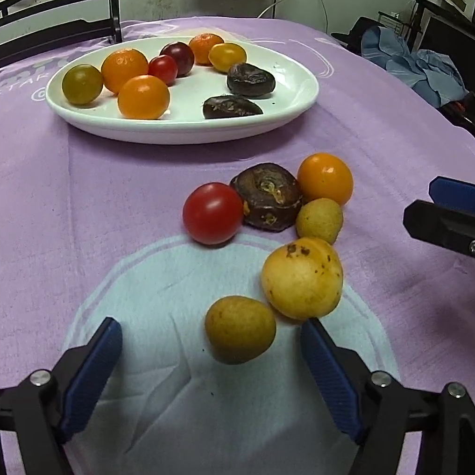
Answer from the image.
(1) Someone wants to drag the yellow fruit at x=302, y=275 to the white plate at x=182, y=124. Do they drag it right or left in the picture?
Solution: left
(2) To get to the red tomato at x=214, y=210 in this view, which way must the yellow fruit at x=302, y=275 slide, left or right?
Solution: left
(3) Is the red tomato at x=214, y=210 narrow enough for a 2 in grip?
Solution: yes
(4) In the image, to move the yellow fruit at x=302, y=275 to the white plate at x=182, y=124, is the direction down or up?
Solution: up
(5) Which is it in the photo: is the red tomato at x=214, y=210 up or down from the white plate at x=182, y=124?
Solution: down
